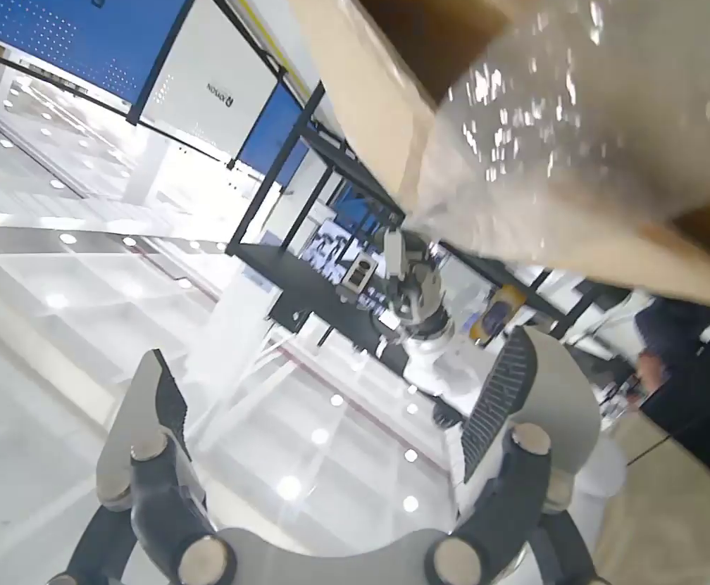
The spot at pixel [113, 495] lies at roughly 7.0 cm from the camera.
Seen from the camera, the spot at pixel [83, 555] lies at a depth of 6.2 cm.
From where the picture was taken, the spot at pixel [176, 513] is about 6.0 cm away.
Of the spot at pixel [230, 553] and the spot at pixel [303, 281], nearest the camera position is the spot at pixel [230, 553].
Measured point to point, the spot at pixel [83, 555] and the spot at pixel [164, 503] are 2.3 cm apart.
